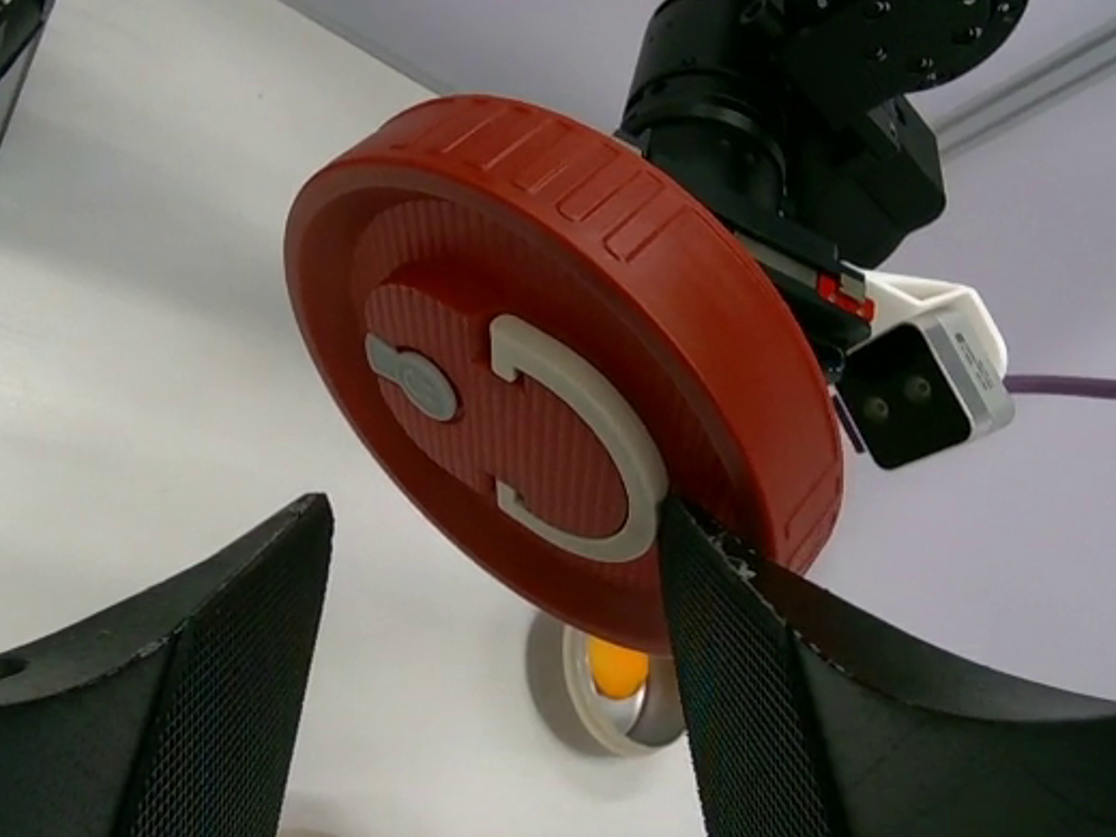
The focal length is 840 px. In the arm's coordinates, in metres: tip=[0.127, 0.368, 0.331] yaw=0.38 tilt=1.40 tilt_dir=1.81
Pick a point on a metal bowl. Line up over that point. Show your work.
Metal bowl: at (597, 724)
Where the gripper would land: (18, 696)
Gap right in the image ≈ 0.307 m
Gap up in the image ≈ 0.008 m (measured parallel to the ground, though from here the point appears below the landing spot)
Image right, in the arm's axes = (cos(yaw), sin(yaw)) = (cos(0.38), sin(0.38)) = (0.929, 0.371)
Image up, in the arm's axes = (-sin(yaw), cos(yaw)) = (-0.371, 0.929)
Move = gap right · image right + gap up · image up = 0.307 · (0.929, 0.371) + 0.008 · (-0.371, 0.929) = (0.282, 0.121) m
New position = tip + move = (0.127, 0.368) + (0.282, 0.121) = (0.409, 0.489) m
Length of the move = √(0.282² + 0.121²) = 0.307 m
Lined up already (within 0.02 m)? 0.307 ≥ 0.02, so no
